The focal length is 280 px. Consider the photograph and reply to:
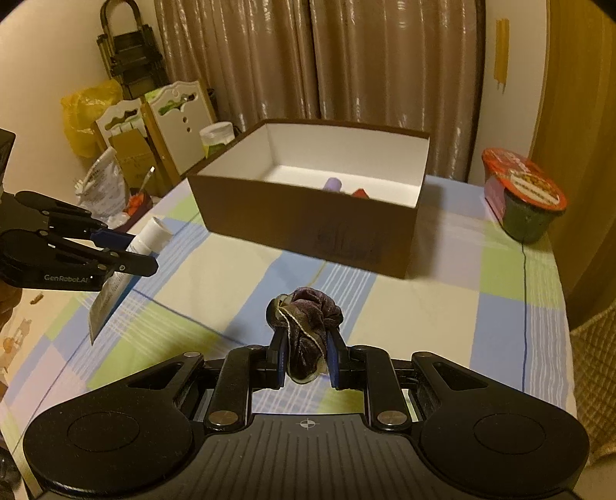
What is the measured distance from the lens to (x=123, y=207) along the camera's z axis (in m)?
1.041

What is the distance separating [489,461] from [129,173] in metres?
1.462

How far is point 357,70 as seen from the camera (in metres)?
1.139

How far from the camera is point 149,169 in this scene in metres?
1.078

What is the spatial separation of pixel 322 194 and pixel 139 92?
6.094ft

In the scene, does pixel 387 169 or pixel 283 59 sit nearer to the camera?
pixel 387 169

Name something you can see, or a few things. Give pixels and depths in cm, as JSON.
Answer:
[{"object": "noodle cup", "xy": [525, 200], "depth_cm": 32.2}, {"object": "purple scrunchie", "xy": [308, 312], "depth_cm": 13.7}]

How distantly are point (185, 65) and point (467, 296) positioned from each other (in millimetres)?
2009

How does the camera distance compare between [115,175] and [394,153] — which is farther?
[115,175]

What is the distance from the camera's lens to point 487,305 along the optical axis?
321 millimetres

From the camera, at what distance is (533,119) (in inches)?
15.67

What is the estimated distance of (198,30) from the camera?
1.195m

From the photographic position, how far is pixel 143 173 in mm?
1101

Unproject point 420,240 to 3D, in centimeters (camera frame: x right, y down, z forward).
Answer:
(17.2, -4.0, 41.6)

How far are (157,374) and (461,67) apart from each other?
55.76 inches

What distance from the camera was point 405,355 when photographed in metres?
0.296

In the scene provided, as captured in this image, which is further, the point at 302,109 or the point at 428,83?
the point at 302,109

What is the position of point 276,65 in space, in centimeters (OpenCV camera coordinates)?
(-16.4, -106.0, 124.0)
